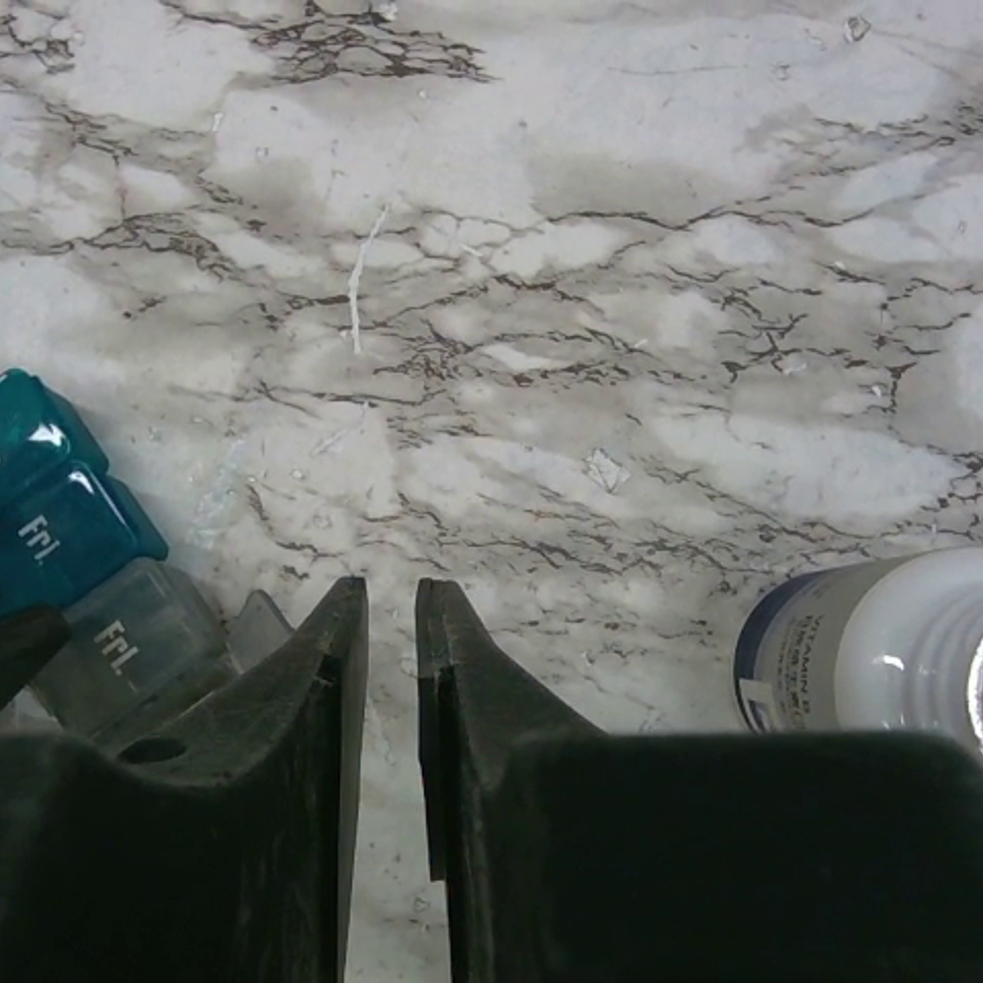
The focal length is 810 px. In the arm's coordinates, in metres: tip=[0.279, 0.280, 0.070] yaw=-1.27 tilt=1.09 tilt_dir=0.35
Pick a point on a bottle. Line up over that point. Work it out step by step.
Bottle: at (955, 644)
Going straight down, the gripper lands at: (419, 613)
Error right in the image: about 0.087 m
Error up in the image: about -0.011 m
Image right, in the arm's axes = (cos(yaw), sin(yaw)) = (cos(-1.27), sin(-1.27)) = (0.296, -0.955)
Image up, in the arm's axes = (-sin(yaw), cos(yaw)) = (0.955, 0.296)
Move = error right * image right + error up * image up = 0.087 * (0.296, -0.955) + (-0.011) * (0.955, 0.296) = (0.015, -0.086) m
Target = tip + move = (0.279, 0.280) + (0.015, -0.086) = (0.294, 0.194) m
Distance to move = sqrt(0.015^2 + (-0.086)^2) = 0.087 m
Lined up already (within 0.02 m)? 0.087 >= 0.02, so no
